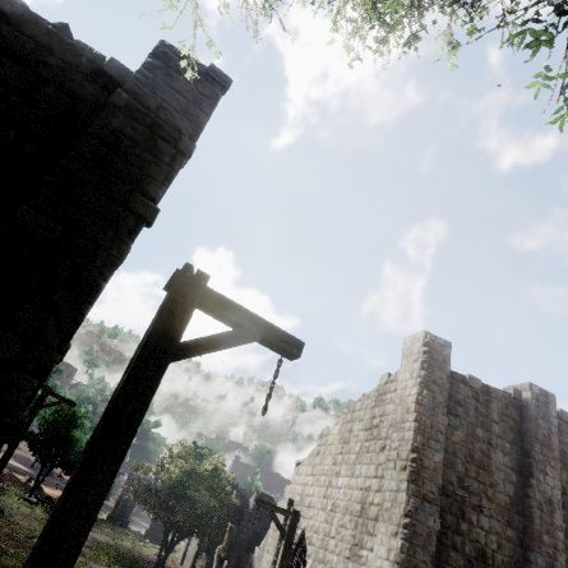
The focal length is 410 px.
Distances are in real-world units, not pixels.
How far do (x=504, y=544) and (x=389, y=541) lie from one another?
174 inches

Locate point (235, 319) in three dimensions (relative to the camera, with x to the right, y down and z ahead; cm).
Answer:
(-50, 35, 405)

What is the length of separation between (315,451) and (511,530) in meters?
9.06

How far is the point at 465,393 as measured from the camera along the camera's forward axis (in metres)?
16.7

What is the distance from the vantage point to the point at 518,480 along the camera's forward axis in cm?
1596

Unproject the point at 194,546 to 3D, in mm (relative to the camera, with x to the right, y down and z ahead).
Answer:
(-7296, 21038, 32898)

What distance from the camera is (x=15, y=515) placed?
2570cm

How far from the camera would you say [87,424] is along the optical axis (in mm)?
39863

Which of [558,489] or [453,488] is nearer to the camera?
[453,488]

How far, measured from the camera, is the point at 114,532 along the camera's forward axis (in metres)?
37.0

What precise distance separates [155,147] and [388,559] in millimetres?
13759

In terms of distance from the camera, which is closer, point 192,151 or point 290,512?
point 192,151

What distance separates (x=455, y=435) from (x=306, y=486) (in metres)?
8.56

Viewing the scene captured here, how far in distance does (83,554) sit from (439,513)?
19.6 meters

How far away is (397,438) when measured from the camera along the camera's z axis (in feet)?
50.4

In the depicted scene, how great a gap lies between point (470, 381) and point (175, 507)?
1919 cm

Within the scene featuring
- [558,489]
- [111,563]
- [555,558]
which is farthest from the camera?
[111,563]

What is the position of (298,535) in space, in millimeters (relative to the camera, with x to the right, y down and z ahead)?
(567, 11743, 19555)

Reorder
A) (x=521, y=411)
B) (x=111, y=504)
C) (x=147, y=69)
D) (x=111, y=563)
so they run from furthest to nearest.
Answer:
(x=111, y=504)
(x=111, y=563)
(x=521, y=411)
(x=147, y=69)

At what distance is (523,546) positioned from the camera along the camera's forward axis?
14974mm

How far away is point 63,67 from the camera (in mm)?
5747

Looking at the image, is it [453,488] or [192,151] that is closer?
[192,151]

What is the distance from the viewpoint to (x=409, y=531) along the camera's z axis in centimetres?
1330
